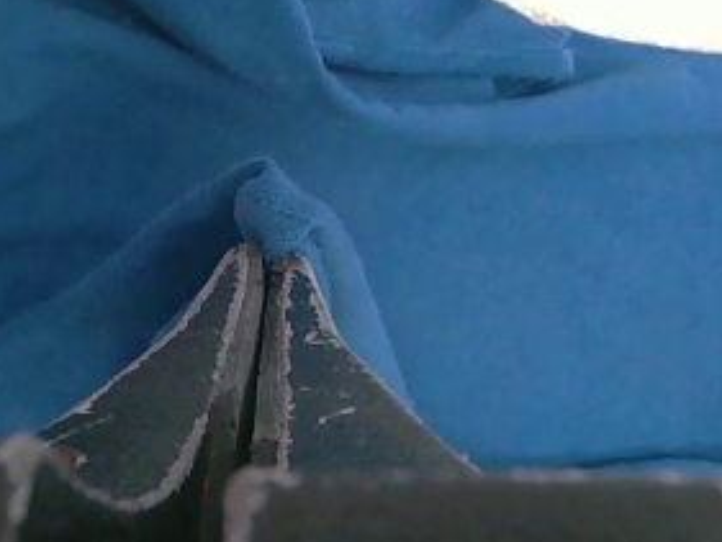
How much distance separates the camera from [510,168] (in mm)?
348

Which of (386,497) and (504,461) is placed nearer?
(386,497)

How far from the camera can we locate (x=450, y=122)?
301mm

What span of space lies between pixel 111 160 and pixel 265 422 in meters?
0.18

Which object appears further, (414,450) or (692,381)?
(692,381)

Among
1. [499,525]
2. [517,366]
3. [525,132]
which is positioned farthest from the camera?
[517,366]

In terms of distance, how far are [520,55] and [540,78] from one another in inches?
0.72

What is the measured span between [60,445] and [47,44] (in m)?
0.18

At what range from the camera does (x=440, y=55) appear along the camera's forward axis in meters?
0.30

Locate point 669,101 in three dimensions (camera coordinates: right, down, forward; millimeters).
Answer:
(114, -63, 372)

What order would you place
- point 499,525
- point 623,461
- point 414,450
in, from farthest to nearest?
point 623,461
point 414,450
point 499,525

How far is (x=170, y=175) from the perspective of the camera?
0.27m

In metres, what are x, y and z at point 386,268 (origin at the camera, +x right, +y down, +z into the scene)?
(0.008, -0.001, 0.325)

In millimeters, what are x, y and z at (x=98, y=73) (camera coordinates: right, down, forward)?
(-67, -50, 250)

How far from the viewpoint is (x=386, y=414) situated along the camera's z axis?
0.09 metres

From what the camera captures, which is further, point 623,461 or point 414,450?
point 623,461

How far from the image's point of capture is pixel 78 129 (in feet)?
0.83

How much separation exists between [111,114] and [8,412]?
78 mm

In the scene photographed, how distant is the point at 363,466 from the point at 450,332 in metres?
0.27

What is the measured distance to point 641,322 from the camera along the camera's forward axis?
41.1 centimetres

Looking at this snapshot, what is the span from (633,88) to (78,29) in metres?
0.20

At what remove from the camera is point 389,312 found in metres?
0.33

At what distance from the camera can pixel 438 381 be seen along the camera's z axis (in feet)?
1.15
